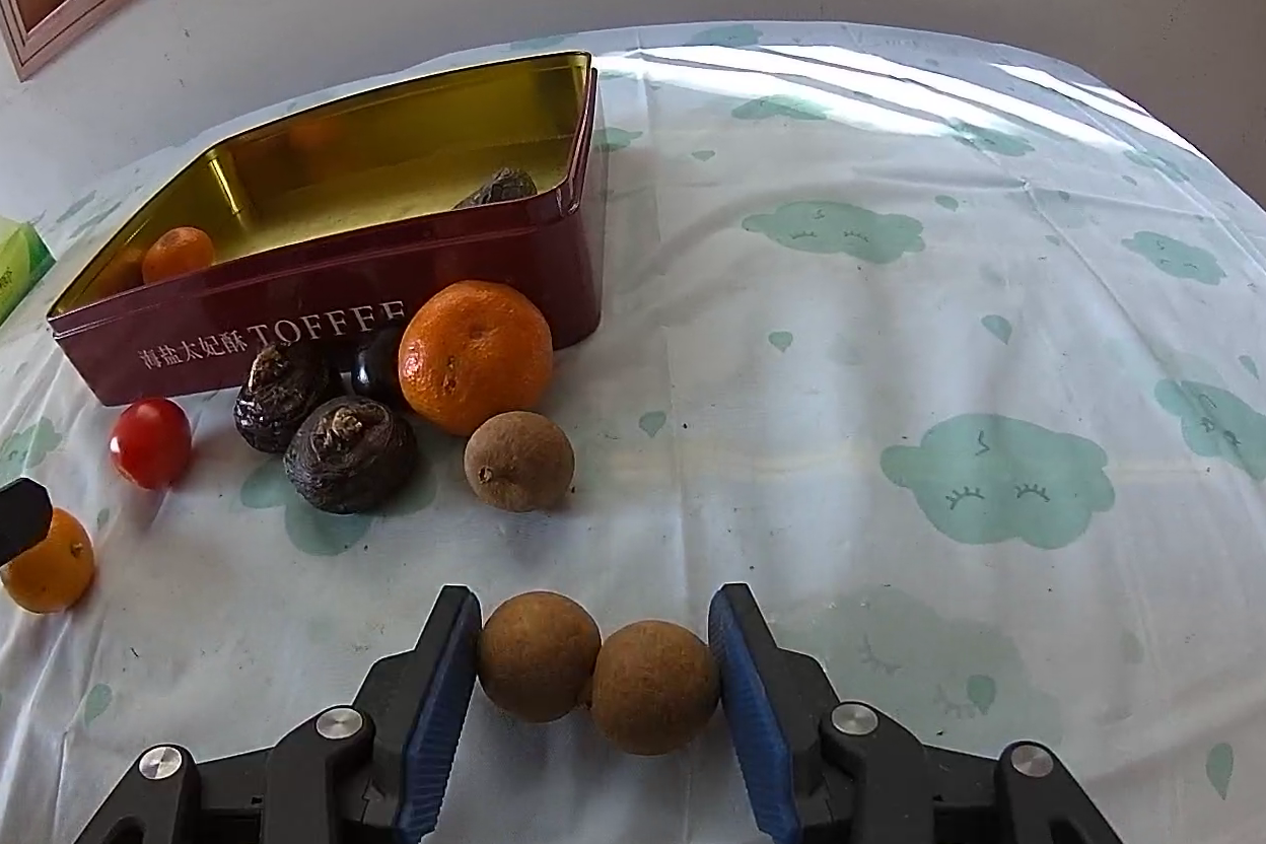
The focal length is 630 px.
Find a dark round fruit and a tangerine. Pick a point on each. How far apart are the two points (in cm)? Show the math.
Dark round fruit: pixel (373, 374), depth ≈ 17.1 cm
Tangerine: pixel (475, 352), depth ≈ 15.1 cm
Offset across the image ≈ 3.4 cm
Depth offset = 17.1 - 15.1 = 2.0 cm
Distance = sqrt(offset across the image^2 + depth offset^2) = sqrt(3.4^2 + 2.0^2) = 3.9 cm
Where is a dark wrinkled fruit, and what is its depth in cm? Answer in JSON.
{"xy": [351, 452], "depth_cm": 15.1}
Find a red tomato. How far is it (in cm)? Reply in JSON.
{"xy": [153, 429], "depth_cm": 16.6}
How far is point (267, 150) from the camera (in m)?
0.308
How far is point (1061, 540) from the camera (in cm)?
12.2
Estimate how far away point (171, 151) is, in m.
0.516
